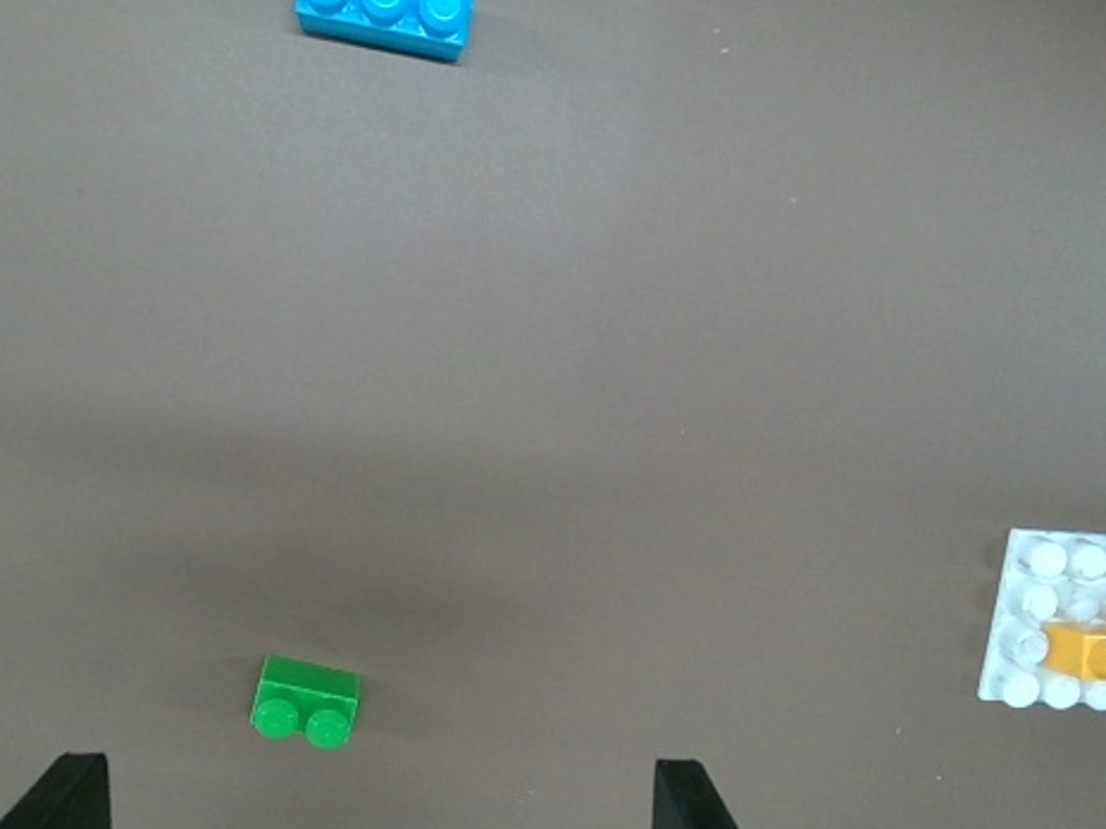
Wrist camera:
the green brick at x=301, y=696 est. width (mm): 62
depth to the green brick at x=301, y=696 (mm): 573
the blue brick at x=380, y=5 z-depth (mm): 492
